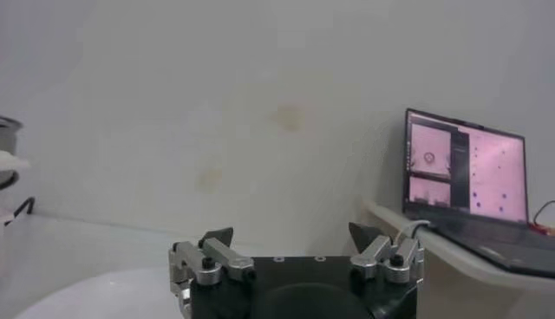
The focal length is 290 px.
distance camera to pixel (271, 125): 0.675 meters.
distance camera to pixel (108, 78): 0.603 meters.
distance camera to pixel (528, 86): 0.796 meters.
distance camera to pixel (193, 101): 0.637 meters.
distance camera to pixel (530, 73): 0.793 meters.
